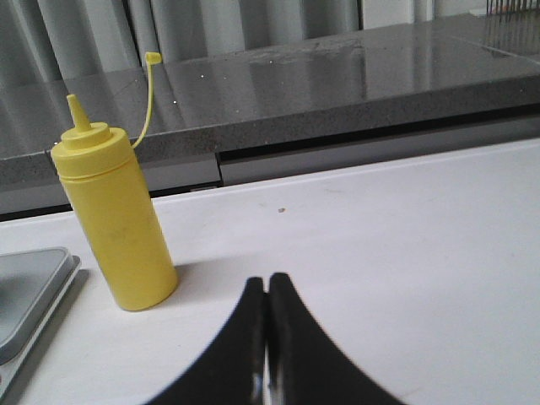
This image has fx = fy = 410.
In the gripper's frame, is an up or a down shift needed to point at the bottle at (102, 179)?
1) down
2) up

1) down

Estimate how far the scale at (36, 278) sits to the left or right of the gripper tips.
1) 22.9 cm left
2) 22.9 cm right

1) 22.9 cm left

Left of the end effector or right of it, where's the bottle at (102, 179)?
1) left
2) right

1) left

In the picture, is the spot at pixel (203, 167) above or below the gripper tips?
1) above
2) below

1) above

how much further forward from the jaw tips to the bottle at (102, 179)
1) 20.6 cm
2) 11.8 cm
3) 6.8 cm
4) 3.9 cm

1) 20.6 cm

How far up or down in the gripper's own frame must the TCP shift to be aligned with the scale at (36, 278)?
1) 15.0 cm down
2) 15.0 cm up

1) 15.0 cm down

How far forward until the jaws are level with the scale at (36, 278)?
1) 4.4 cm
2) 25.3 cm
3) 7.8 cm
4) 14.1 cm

2) 25.3 cm

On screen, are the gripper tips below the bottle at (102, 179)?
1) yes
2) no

1) yes

